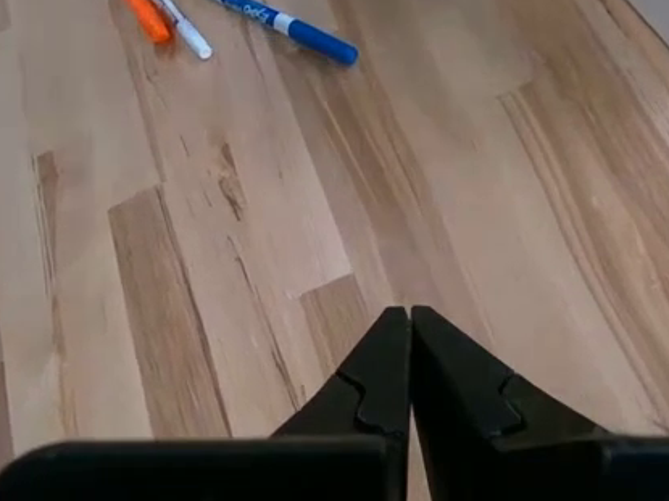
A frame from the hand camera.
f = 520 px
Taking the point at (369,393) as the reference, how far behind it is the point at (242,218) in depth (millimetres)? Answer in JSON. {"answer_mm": 228}
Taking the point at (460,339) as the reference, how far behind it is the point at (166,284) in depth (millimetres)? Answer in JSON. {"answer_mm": 214}
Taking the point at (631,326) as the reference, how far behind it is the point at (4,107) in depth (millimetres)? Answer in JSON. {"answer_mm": 158}
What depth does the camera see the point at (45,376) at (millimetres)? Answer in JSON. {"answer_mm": 310}
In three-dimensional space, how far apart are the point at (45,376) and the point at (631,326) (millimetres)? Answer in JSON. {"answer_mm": 311}
